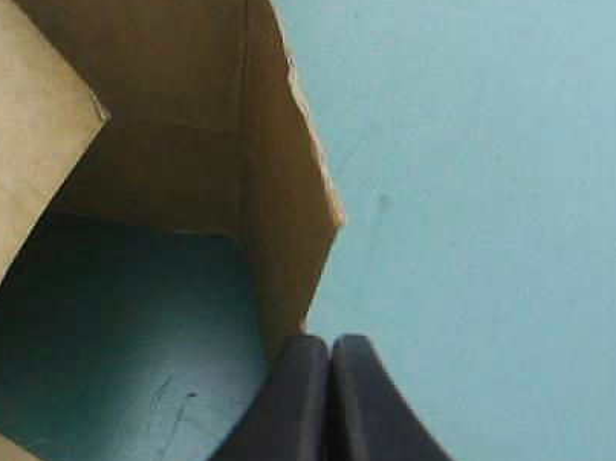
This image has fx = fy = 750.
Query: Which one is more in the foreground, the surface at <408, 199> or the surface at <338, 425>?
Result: The surface at <338, 425> is in front.
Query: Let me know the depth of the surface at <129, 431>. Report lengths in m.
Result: Depth: 0.34 metres.
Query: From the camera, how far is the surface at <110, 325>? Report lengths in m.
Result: The camera is 0.36 metres from the surface at <110, 325>.
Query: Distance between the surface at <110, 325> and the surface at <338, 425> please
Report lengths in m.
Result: Approximately 0.28 metres.
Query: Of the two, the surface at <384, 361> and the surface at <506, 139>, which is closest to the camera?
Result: The surface at <384, 361> is nearer.
